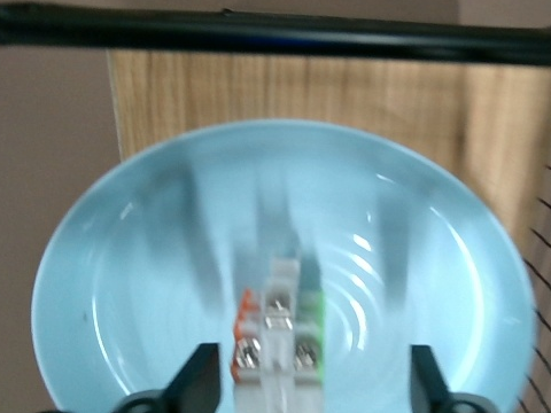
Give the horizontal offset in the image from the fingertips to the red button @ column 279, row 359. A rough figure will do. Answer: 0.01 m to the left
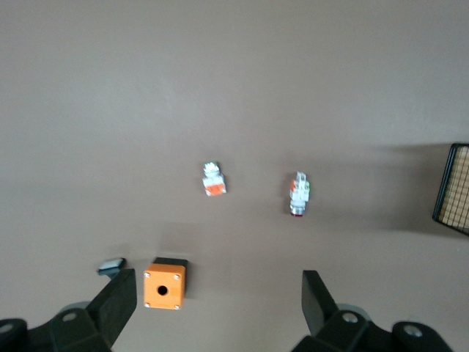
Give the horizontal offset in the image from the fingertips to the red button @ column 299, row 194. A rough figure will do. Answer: 0.13 m to the right
